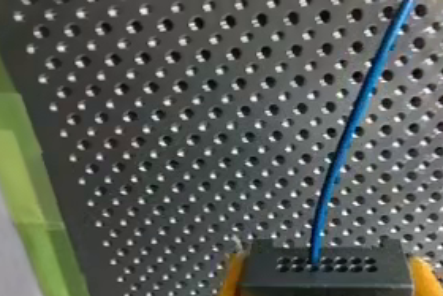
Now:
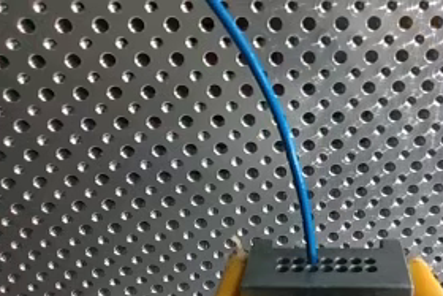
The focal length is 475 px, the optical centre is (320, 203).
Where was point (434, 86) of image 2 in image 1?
out of view
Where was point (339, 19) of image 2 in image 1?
out of view
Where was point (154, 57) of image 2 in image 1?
[280, 80]
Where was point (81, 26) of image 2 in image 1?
[220, 55]
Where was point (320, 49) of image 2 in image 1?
[429, 66]
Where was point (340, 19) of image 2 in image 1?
out of view
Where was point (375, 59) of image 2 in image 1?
out of view
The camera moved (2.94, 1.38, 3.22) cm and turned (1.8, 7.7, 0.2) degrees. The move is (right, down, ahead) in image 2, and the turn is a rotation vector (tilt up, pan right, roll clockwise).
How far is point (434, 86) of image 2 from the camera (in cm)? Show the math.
In image 1: out of view, so can't triangulate
Depth: about 32.1 cm
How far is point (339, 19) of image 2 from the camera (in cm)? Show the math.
In image 1: out of view, so can't triangulate
Depth: about 29.2 cm
